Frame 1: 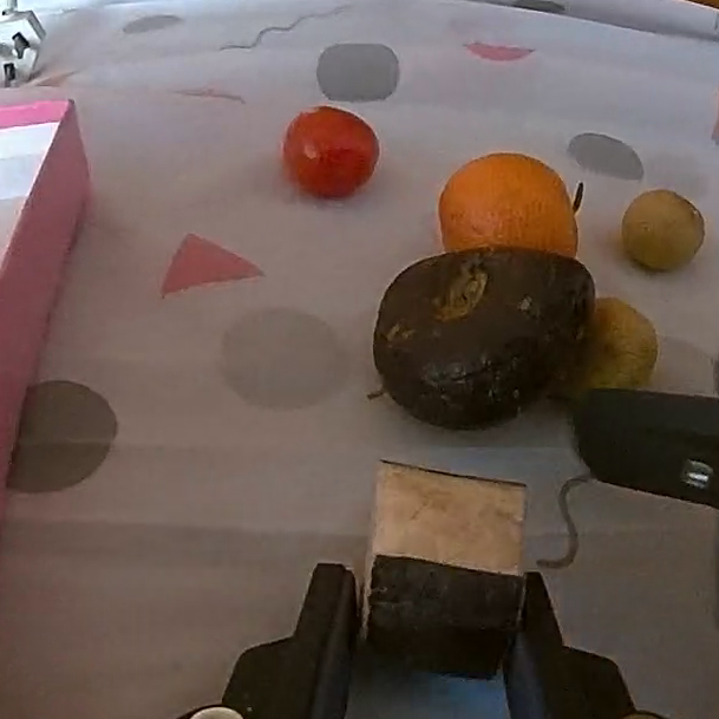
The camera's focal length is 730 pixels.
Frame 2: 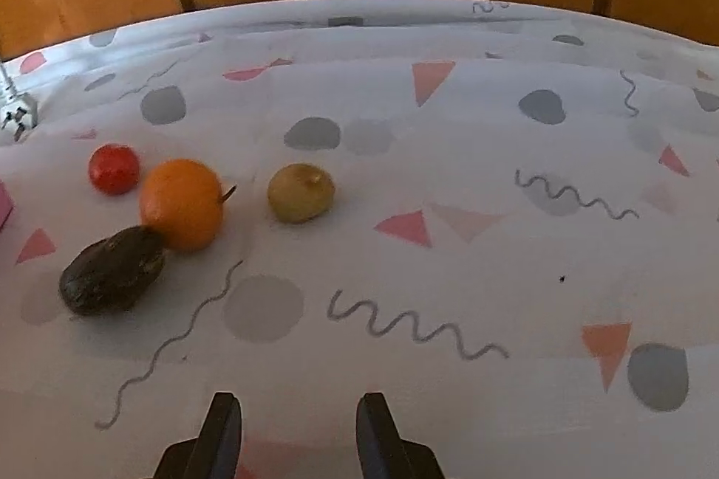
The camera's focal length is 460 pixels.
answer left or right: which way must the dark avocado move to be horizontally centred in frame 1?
left
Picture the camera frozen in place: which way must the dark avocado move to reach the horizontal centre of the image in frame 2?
right
